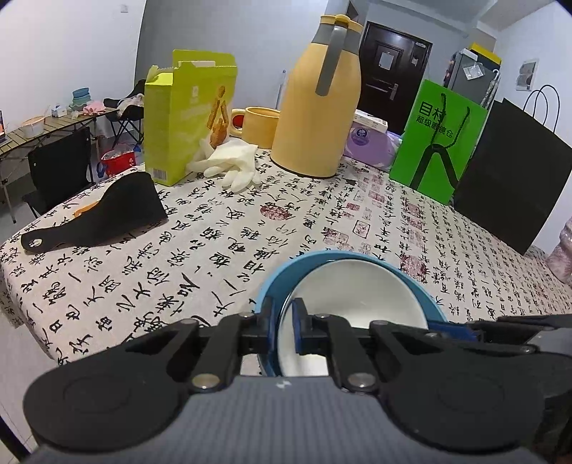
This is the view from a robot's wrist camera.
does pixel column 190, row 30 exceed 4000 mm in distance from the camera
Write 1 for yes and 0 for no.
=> 0
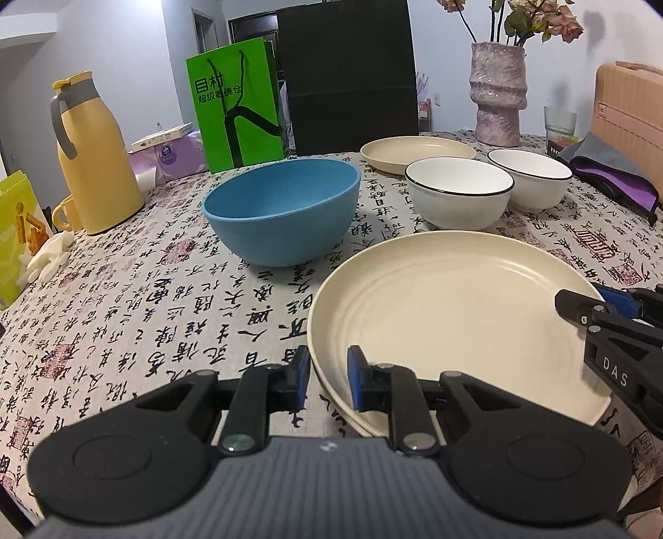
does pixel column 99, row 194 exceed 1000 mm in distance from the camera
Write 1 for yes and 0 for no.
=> 0
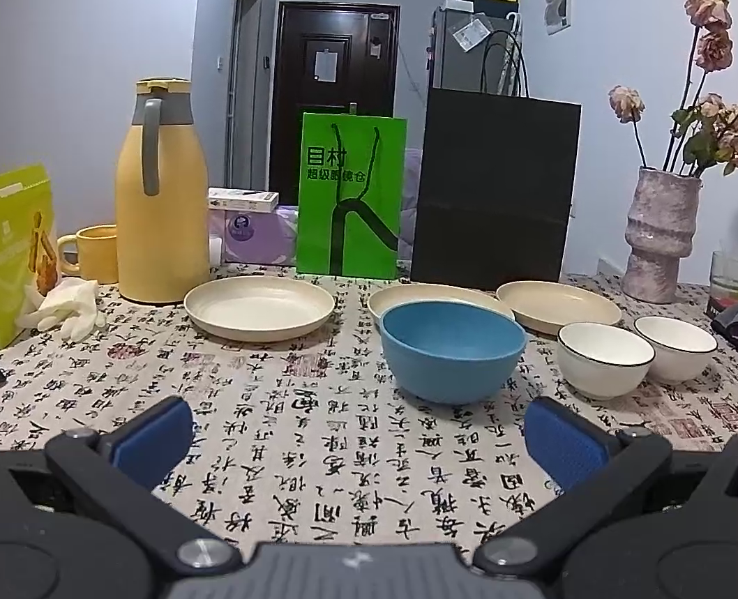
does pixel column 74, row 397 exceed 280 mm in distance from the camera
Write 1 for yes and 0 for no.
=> 1
